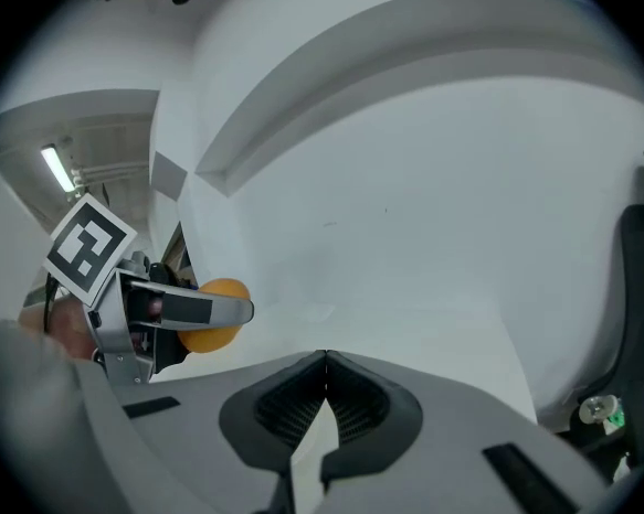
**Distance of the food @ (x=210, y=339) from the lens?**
13.3 centimetres

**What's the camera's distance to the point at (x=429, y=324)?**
34.2 centimetres

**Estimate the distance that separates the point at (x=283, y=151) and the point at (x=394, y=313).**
65.7 centimetres

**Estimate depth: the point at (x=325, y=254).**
55.6 centimetres

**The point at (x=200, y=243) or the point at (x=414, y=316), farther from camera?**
the point at (x=200, y=243)

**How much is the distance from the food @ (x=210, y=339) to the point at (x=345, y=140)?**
52.5 centimetres

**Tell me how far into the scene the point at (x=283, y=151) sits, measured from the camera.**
55.0 centimetres

